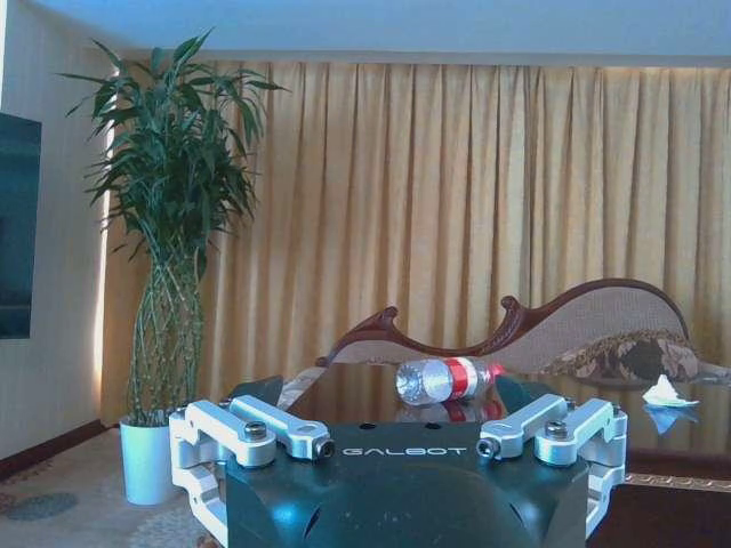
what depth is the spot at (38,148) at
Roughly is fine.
76in

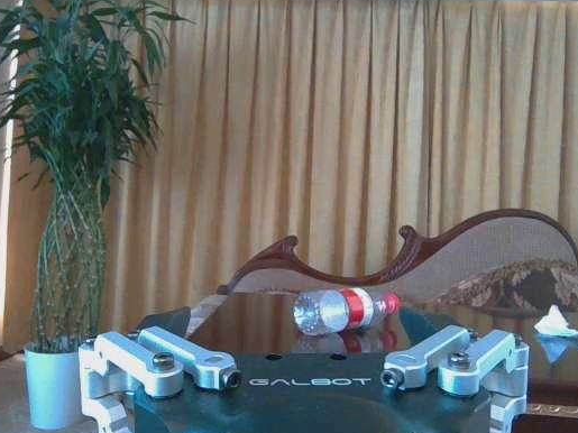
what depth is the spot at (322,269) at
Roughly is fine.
102in

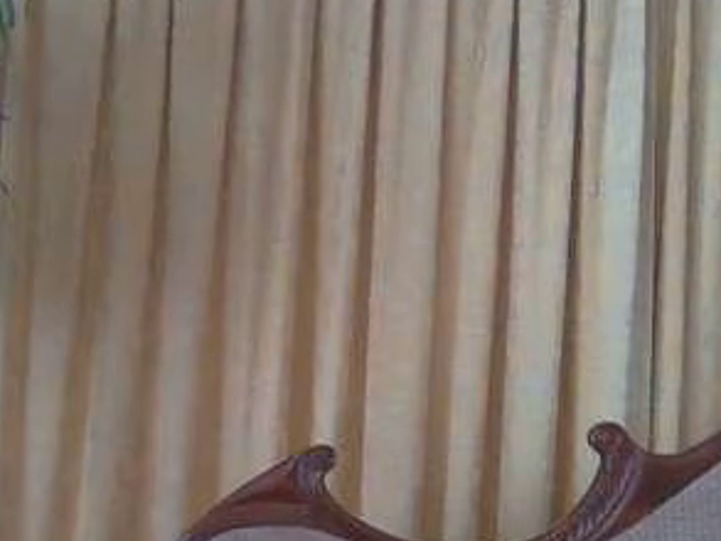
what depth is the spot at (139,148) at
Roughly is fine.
96in

